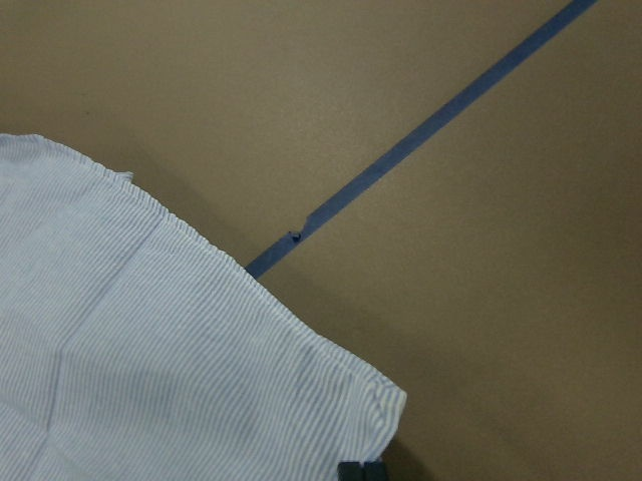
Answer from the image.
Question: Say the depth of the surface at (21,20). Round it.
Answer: 16 in

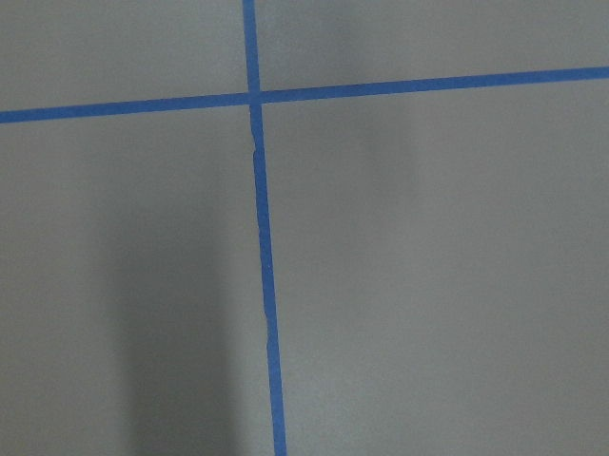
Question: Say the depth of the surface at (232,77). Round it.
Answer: 14 in

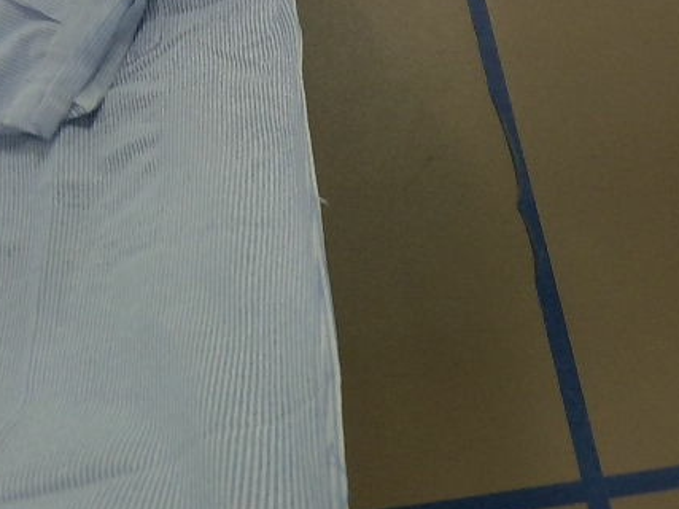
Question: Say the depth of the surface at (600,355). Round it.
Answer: 14 in

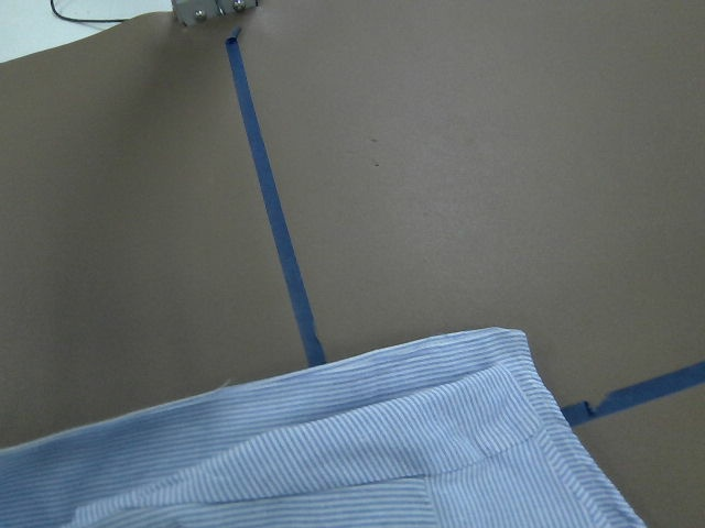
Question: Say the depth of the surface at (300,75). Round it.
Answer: 15 in

